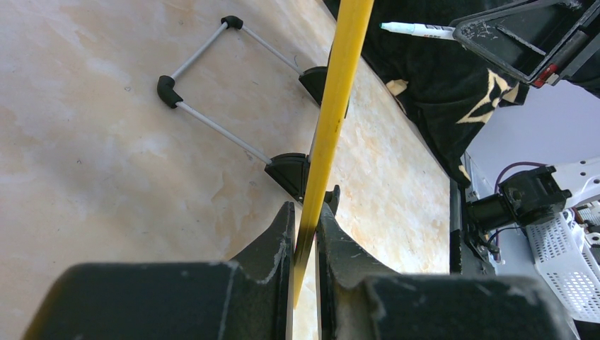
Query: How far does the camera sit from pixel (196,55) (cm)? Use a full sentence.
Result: The camera sees pixel (196,55) at a depth of 26.3 cm.
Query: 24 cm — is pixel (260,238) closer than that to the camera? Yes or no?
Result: Yes.
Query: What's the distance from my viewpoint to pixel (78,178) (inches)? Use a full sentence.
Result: Pixel (78,178) has a depth from the camera of 6.3 in.
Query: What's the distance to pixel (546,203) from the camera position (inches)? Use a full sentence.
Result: The estimated depth of pixel (546,203) from the camera is 19.3 in.
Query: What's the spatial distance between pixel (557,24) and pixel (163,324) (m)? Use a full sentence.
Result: Between pixel (557,24) and pixel (163,324), the distance is 0.352 m.
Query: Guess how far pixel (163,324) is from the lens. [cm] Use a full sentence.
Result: From the lens, pixel (163,324) is about 3.0 cm away.
